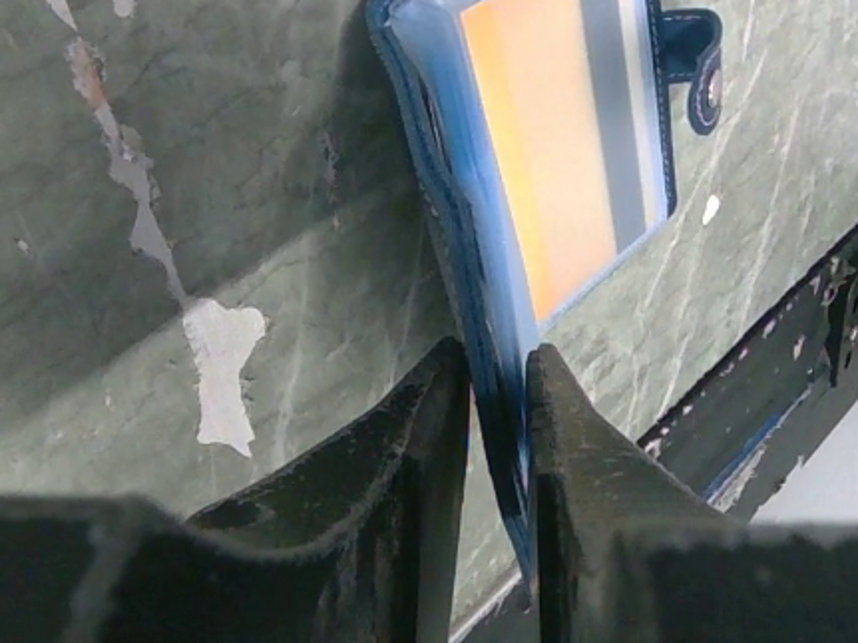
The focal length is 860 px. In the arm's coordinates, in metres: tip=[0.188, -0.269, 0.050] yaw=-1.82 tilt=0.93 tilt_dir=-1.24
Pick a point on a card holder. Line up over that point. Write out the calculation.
Card holder: at (536, 50)
Going straight down, the gripper lands at: (332, 274)
Offset right in the picture ≈ 0.048 m
Offset up in the picture ≈ 0.041 m
Picture right, in the arm's axes = (cos(yaw), sin(yaw)) = (cos(-1.82), sin(-1.82)) = (-0.247, -0.969)
Picture up, in the arm's axes = (-sin(yaw), cos(yaw)) = (0.969, -0.247)
Move = offset right * picture right + offset up * picture up = 0.048 * (-0.247, -0.969) + 0.041 * (0.969, -0.247) = (0.028, -0.057) m
New position = tip + move = (0.188, -0.269) + (0.028, -0.057) = (0.216, -0.326) m
Length of the move = sqrt(0.028^2 + (-0.057)^2) = 0.064 m
Lined up already (within 0.02 m)? 0.064 >= 0.02, so no
